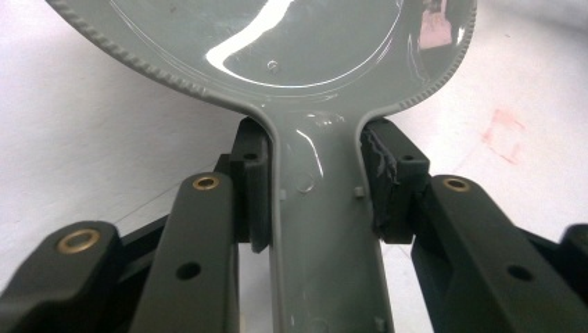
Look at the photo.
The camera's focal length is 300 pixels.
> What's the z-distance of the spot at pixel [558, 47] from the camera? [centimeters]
29.1 centimeters
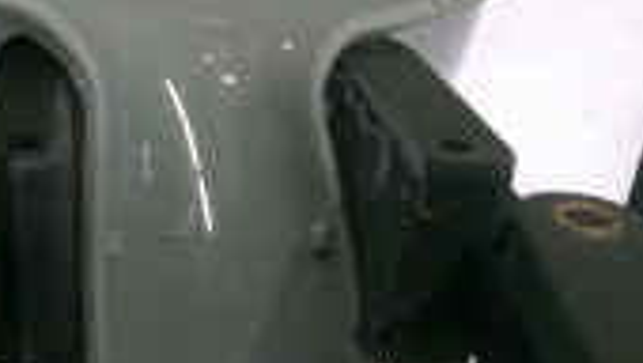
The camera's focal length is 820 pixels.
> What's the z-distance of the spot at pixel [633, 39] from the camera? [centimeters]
18.3 centimeters
